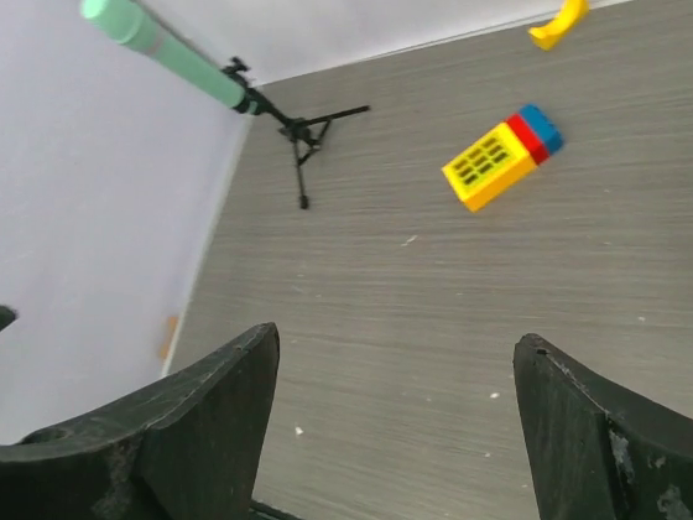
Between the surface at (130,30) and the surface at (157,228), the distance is 48.2 cm.
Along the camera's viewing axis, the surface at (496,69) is 73.0 cm out.
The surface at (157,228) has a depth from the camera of 100.4 cm.
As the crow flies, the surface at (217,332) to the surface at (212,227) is 21.4 cm.
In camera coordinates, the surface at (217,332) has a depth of 89.0 cm.
